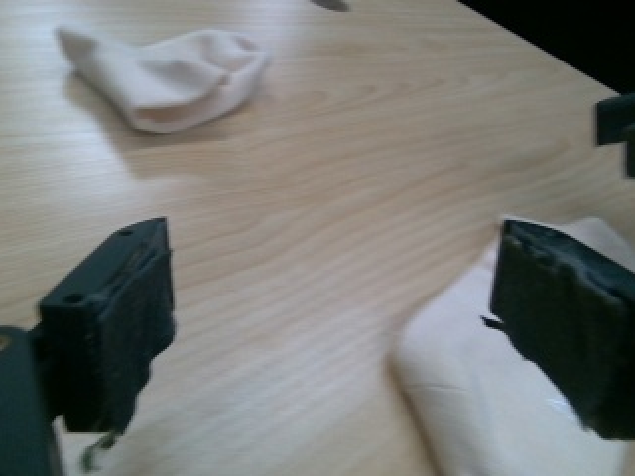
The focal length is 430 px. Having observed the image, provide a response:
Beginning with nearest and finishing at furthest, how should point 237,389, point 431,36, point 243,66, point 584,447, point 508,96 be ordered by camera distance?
point 237,389 < point 584,447 < point 243,66 < point 508,96 < point 431,36

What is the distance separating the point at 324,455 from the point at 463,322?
3.42 inches

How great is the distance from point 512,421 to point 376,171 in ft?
0.466

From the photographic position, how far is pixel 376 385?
0.153m

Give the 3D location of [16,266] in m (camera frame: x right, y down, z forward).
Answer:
(-0.105, 0.010, 0.142)

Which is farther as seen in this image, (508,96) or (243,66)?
(508,96)

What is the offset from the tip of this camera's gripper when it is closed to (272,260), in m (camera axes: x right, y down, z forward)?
(-0.021, 0.002, 0.065)

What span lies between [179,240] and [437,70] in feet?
1.026

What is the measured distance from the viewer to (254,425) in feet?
0.428

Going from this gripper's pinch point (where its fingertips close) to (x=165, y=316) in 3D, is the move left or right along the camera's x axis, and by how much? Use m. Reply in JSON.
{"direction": "left", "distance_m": 0.035}

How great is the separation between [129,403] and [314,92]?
25.8cm

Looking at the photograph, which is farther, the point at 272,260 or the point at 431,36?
the point at 431,36

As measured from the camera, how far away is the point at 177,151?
0.210m

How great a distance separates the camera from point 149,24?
0.298m

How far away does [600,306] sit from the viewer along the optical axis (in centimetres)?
7.2

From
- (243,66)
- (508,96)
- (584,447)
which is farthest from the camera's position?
(508,96)

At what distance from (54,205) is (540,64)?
52.3 centimetres

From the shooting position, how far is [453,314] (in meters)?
0.188

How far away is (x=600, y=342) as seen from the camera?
0.237 feet

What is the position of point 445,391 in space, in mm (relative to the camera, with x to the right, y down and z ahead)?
(46, 56, 159)

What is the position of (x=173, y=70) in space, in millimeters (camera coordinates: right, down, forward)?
(-72, -84, 210)

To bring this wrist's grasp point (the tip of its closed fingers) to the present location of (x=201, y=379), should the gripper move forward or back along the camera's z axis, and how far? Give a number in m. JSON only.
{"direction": "forward", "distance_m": 0.021}

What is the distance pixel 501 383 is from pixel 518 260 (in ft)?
0.321

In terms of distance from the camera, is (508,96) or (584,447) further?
(508,96)

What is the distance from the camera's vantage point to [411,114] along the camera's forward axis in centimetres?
31.3

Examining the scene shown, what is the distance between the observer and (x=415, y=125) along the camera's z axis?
302 mm

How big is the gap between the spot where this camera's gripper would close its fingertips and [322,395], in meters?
0.054
